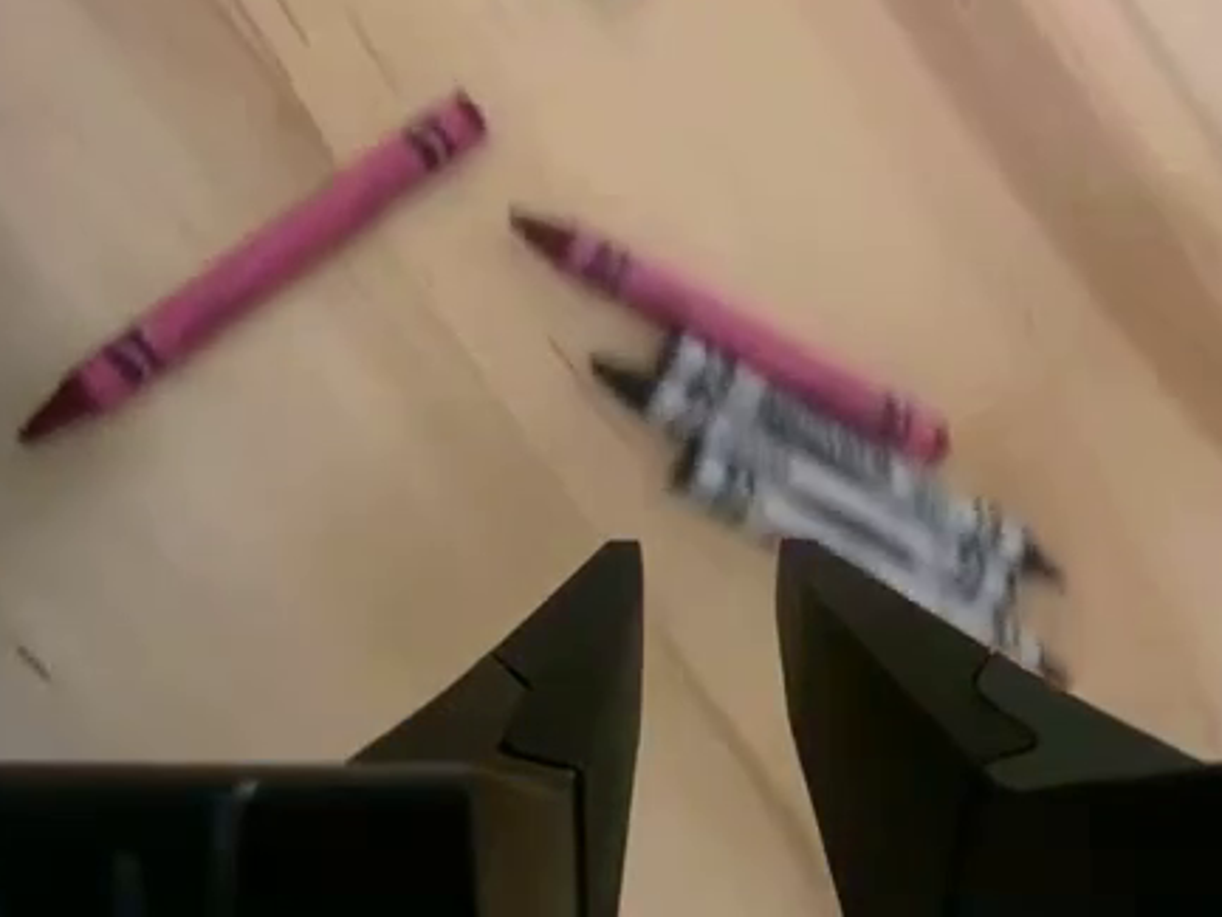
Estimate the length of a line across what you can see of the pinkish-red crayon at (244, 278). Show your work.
Real size ≈ 9.3 cm
Opposite edges: (22, 440), (479, 109)
Size in the image = √((479 − 22)² + (440 − 109)²) = 564 px
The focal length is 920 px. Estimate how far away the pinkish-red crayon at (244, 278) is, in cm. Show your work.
Distance = focal length × real size ÷ size in the image = 920 × 9.3 ÷ 564 = 15.2 cm
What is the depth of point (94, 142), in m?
0.155
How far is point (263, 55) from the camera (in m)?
0.161
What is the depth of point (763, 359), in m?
0.168
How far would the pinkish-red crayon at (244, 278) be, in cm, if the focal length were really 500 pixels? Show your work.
Distance = focal length × real size ÷ size in the image = 500 × 9.3 ÷ 564 = 8.2 cm
